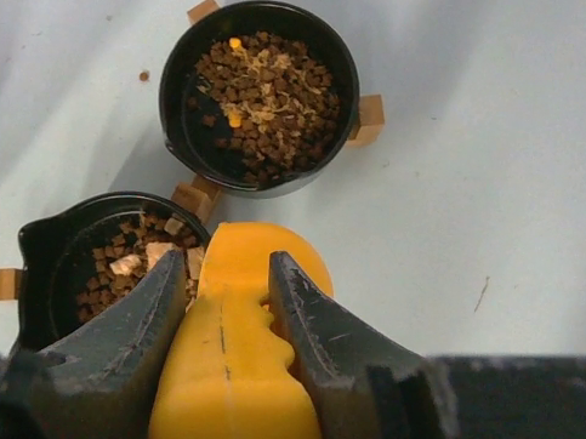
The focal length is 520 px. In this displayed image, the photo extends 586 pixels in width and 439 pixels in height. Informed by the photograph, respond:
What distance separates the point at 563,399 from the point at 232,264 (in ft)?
0.372

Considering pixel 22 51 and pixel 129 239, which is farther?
pixel 22 51

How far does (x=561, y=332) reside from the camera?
1.176 ft

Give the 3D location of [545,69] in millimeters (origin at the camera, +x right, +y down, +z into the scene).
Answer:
(177, -107, 389)

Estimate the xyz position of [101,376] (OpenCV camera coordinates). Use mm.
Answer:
(-25, 20, 66)

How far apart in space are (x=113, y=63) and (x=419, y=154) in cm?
23.5

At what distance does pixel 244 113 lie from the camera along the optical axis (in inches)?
13.39

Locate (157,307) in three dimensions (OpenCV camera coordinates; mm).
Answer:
(-27, 17, 100)

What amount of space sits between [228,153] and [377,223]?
11.2 cm

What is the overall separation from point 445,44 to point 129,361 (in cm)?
37.3

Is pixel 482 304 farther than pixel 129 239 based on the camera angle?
Yes

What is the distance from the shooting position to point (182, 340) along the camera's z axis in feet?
0.315

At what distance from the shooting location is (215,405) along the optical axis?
6.7 centimetres

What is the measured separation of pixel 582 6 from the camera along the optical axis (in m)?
0.398

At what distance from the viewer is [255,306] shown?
0.393 ft

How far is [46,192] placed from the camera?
0.362 meters

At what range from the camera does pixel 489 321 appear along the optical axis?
0.358 metres

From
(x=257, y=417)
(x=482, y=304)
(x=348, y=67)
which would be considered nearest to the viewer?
(x=257, y=417)

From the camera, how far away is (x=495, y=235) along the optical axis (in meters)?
0.367

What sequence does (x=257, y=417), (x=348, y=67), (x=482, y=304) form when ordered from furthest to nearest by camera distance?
(x=482, y=304) > (x=348, y=67) > (x=257, y=417)

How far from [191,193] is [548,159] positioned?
24.5 centimetres

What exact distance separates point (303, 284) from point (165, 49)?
31.9 cm

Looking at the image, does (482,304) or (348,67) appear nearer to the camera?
(348,67)
